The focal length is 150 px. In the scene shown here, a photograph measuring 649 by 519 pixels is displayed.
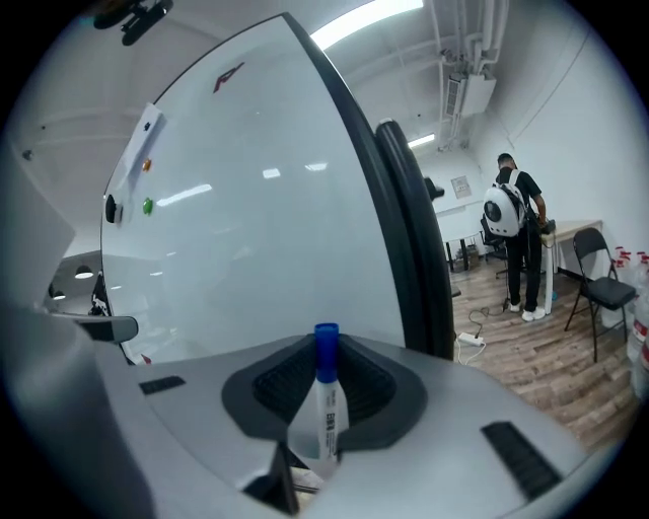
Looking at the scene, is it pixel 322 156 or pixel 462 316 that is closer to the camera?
pixel 322 156

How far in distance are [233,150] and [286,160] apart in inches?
2.84

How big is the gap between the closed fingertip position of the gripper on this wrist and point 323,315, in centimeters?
1.8

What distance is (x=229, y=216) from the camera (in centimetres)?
13.3

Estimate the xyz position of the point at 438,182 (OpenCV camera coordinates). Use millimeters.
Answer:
(3118, -2139, 3489)

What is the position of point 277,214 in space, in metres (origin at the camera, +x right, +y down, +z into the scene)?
(-0.043, -0.038, 0.125)

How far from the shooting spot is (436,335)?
0.319 ft

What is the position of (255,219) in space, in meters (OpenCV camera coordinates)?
(-0.066, -0.036, 0.129)

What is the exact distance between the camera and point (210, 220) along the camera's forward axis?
139 mm

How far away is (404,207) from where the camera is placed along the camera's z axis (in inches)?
4.10

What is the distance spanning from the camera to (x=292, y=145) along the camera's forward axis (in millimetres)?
120

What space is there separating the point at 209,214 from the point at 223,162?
6.0cm

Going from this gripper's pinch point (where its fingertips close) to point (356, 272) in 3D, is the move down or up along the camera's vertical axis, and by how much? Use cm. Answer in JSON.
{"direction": "up", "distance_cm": 4.3}

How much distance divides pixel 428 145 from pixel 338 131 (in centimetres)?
486.9

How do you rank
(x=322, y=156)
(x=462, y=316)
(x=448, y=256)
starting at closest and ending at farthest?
(x=322, y=156), (x=462, y=316), (x=448, y=256)

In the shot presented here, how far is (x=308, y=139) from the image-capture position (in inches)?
4.60

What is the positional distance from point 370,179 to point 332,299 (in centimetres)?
10.1

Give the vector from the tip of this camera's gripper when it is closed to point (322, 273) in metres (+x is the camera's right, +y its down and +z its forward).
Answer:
(0.003, -0.042, 0.015)

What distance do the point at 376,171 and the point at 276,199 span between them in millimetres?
86

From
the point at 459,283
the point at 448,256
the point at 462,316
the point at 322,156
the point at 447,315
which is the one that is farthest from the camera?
the point at 448,256

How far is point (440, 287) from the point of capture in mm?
95

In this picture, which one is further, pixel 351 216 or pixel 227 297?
pixel 227 297

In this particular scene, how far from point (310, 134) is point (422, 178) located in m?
0.103

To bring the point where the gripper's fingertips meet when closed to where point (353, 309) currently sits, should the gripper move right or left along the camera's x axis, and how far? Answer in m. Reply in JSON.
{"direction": "right", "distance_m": 0.028}

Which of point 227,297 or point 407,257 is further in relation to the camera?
point 227,297

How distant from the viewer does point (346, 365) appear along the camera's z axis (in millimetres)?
92

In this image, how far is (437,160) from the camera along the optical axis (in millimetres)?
3363
